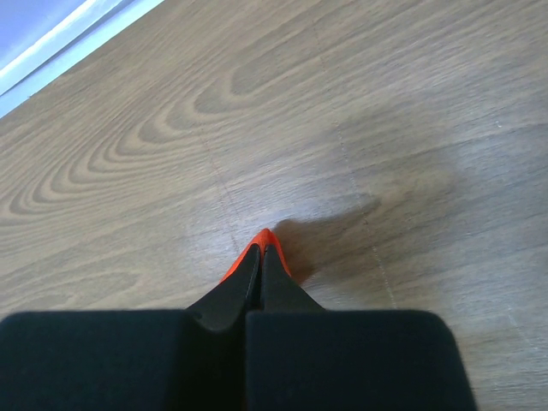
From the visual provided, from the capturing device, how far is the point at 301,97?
0.512 feet

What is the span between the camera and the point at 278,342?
1.25 inches

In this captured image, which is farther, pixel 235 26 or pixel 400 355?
pixel 235 26

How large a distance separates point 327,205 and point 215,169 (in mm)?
63

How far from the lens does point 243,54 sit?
0.539 ft

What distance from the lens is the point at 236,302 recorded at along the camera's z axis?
0.09m

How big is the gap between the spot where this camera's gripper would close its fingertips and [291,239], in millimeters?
22

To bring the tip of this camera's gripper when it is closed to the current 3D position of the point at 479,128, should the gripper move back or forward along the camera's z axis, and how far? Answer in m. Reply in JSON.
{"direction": "back", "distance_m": 0.019}

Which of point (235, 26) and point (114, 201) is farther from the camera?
point (114, 201)

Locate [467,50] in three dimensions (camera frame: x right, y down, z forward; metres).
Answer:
(0.074, -0.061, 0.129)

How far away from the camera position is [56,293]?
0.24 m

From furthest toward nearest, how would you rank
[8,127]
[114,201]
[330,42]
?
1. [8,127]
2. [114,201]
3. [330,42]

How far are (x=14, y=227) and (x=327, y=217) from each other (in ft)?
0.78

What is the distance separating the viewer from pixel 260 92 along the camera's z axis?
0.16 m

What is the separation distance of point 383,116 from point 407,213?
43 mm

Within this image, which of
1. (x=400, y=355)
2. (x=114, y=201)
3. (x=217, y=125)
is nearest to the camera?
(x=400, y=355)

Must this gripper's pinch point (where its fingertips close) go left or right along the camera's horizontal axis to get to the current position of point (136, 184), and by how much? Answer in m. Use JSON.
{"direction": "left", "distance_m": 0.077}

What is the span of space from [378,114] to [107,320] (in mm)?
136

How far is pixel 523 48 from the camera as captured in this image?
12.3 centimetres

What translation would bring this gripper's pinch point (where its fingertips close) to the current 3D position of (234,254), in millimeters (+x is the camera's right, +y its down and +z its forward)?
(-16, 6, 30)

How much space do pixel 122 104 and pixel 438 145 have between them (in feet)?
0.56

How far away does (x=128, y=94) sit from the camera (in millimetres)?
194

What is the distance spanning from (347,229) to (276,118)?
0.06 metres

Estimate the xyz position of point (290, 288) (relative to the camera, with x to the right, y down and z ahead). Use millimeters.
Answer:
(4, 23, 95)

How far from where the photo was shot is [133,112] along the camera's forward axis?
194mm

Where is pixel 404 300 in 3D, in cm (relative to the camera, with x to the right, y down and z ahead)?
(5.7, 4.2, 14.9)

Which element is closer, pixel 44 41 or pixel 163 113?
pixel 163 113
